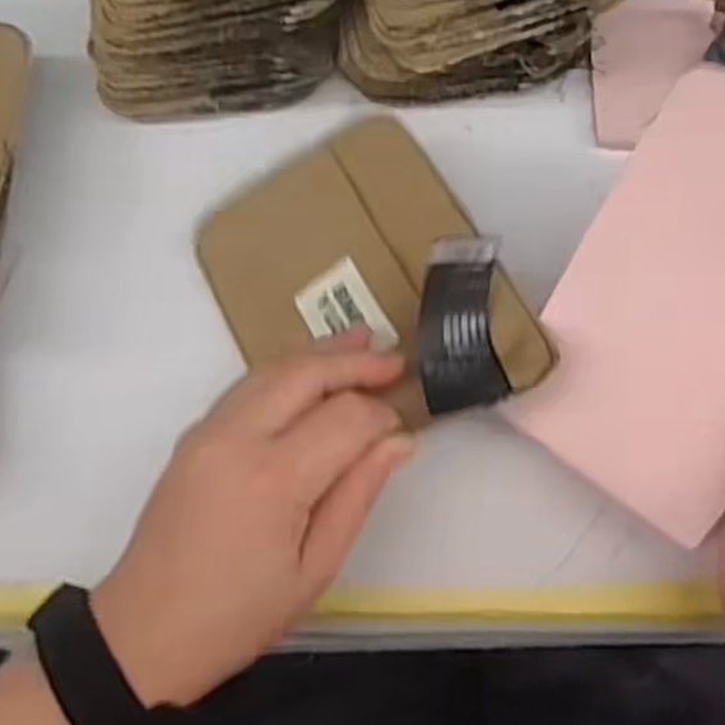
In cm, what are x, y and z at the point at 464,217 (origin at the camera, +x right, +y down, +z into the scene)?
(5.1, -7.1, 41.4)

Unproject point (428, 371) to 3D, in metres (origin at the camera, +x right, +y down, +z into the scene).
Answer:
(0.030, 0.002, 0.377)

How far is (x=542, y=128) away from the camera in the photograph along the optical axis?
1.580 feet

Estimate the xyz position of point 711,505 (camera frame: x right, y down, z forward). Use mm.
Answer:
(139, 55, 344)

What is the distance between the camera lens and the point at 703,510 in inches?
13.57

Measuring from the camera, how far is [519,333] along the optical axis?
384 mm

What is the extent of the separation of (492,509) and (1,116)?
32.2 cm

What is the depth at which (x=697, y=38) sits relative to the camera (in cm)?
47.3

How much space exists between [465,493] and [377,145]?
177mm

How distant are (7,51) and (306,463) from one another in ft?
1.033

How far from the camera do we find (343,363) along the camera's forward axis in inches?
14.25

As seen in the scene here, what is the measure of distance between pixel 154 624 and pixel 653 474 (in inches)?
7.74

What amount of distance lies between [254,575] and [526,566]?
5.61 inches

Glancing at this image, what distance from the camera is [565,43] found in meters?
0.437

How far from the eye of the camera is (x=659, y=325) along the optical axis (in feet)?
1.187

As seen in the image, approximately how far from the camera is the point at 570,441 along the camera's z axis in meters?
0.373

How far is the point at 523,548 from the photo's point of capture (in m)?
0.412

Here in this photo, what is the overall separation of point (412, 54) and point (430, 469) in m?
0.206
